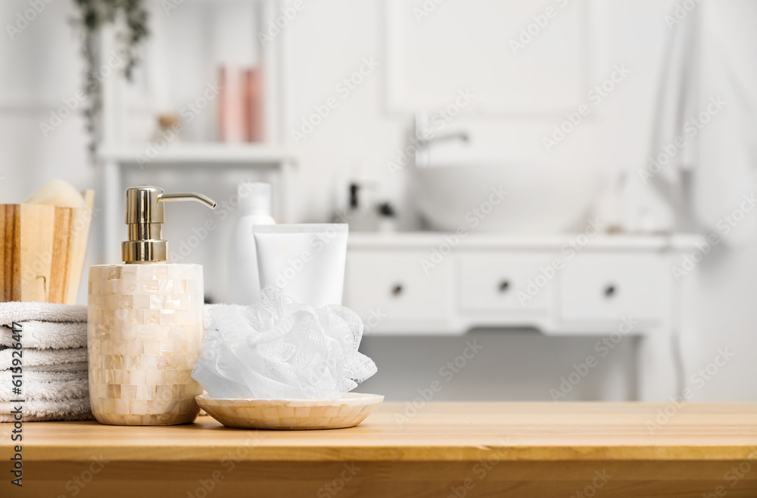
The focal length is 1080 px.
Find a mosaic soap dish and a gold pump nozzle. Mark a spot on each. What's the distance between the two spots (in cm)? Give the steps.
Mosaic soap dish: pixel (291, 412), depth ≈ 75.9 cm
Gold pump nozzle: pixel (150, 222), depth ≈ 81.4 cm
Difference in the image plane ≈ 17.4 cm
Depth difference = 81.4 - 75.9 = 5.5 cm
Straight-line distance = √(difference in the image plane² + depth difference²) = √(17.4² + 5.5²) = 18.2 cm
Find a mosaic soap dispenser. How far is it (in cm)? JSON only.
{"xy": [146, 324], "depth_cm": 79.4}
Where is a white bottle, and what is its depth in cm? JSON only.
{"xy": [247, 242], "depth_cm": 90.8}
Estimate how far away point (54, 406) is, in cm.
82.5
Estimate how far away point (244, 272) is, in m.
0.91
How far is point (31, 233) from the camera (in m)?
0.87
